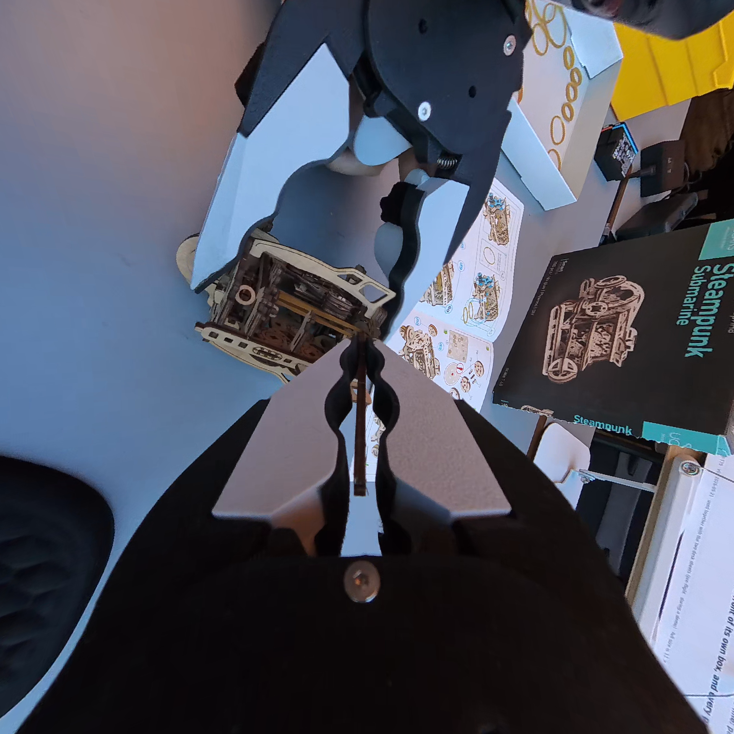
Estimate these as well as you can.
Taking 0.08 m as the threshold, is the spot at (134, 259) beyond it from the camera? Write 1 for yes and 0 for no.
1
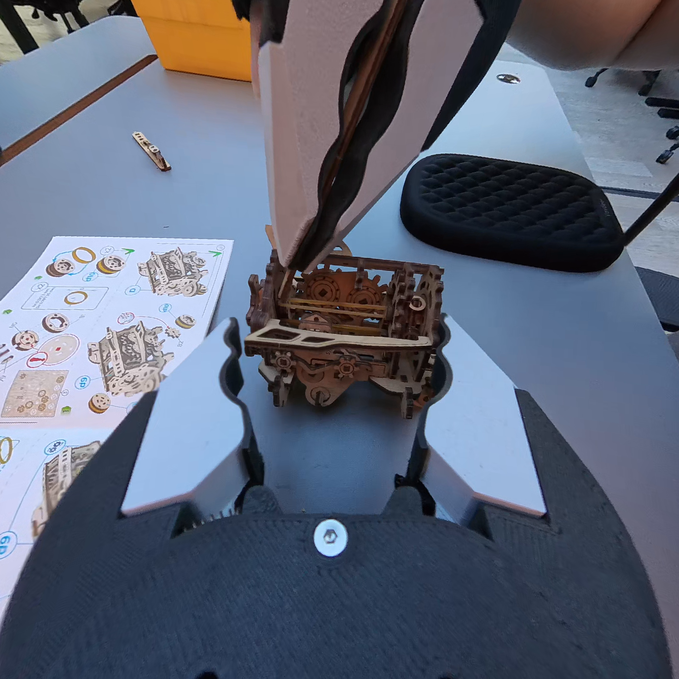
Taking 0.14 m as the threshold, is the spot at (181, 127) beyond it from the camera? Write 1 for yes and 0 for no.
1
